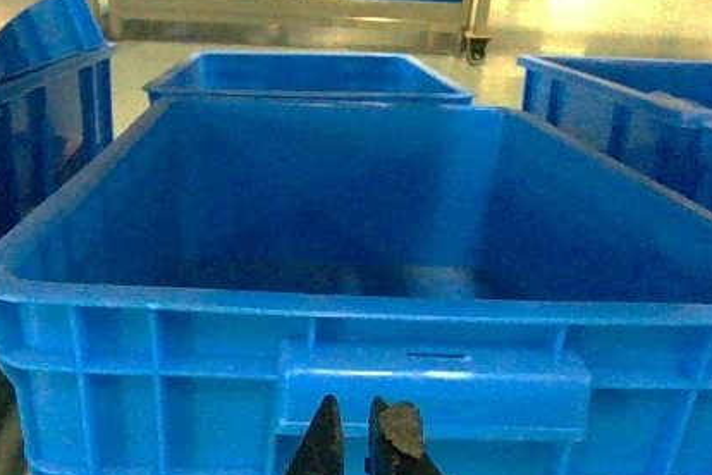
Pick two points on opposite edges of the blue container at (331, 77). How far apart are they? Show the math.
True size ≈ 31.6 cm
Endpoints: (160, 77), (444, 78)
Apparent size = √((444 - 160)² + (78 - 77)²) = 284 px
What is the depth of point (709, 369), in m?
0.24
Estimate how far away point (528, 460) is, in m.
0.26
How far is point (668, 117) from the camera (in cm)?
62.9
